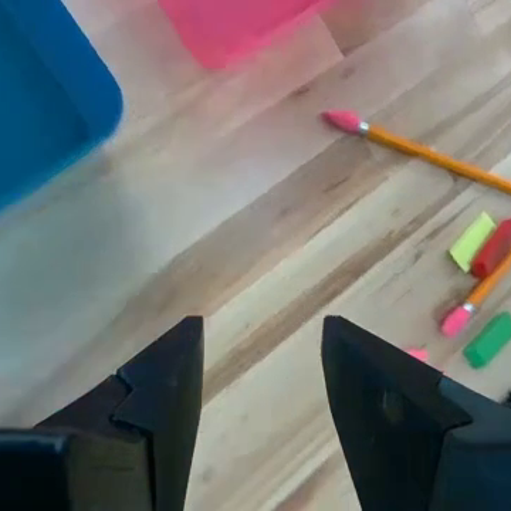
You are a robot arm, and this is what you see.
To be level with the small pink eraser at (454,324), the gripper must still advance 8.1 inches.
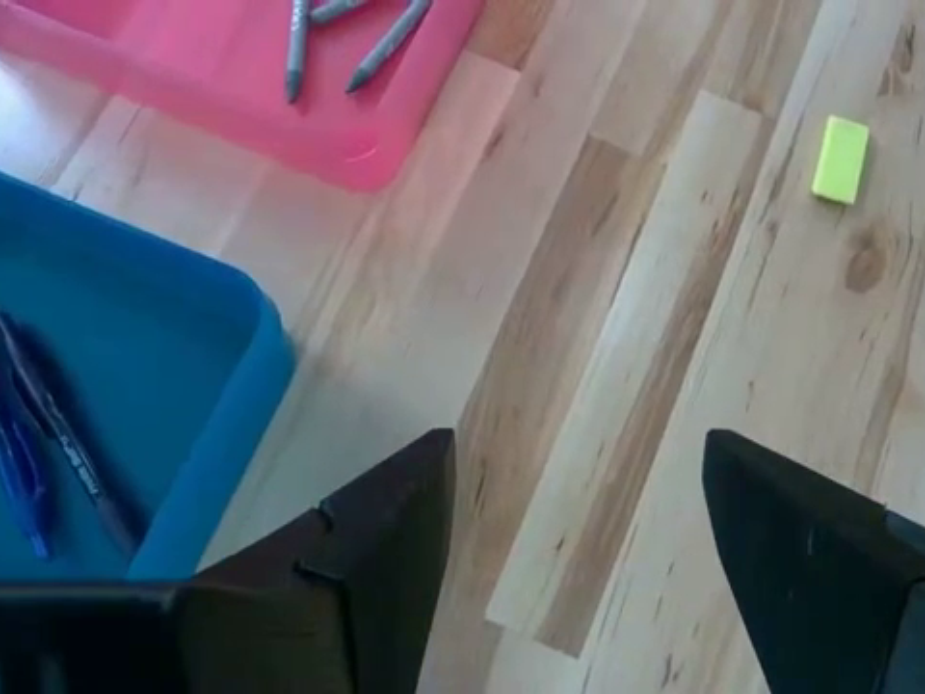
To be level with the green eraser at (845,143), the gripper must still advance 9.6 inches.
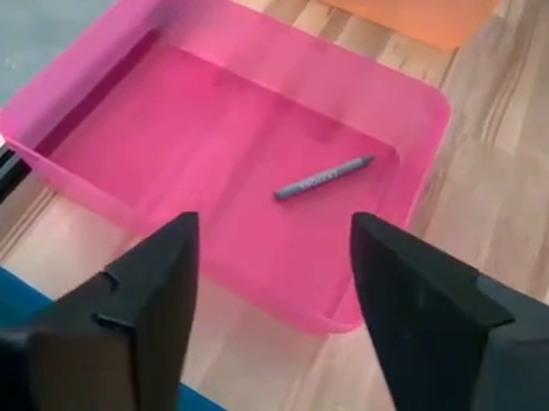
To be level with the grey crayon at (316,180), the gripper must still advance 9.0 inches.
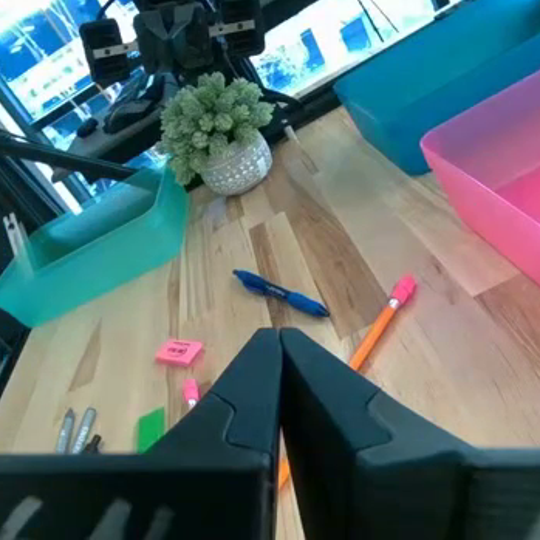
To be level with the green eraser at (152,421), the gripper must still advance 8.5 inches.
